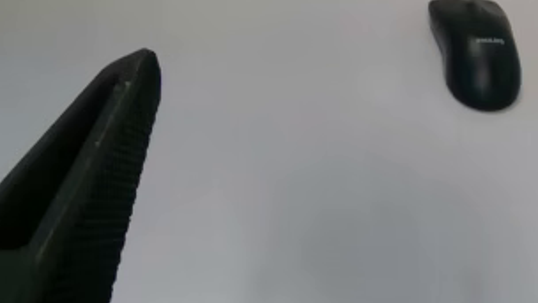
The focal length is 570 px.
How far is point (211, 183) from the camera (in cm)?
35.0
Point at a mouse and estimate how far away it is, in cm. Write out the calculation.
Pixel: (471, 29)
Opposite edges: (443, 60), (513, 43)
Apparent span = sqrt((513 - 443)**2 + (60 - 43)**2) = 72 px
Physical span ~ 5.1 cm
Distance from the camera = focal length * physical span / apparent span = 570 * 5.1 / 72 = 40.4 cm
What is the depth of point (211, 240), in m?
0.32
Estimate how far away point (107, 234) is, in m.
0.09
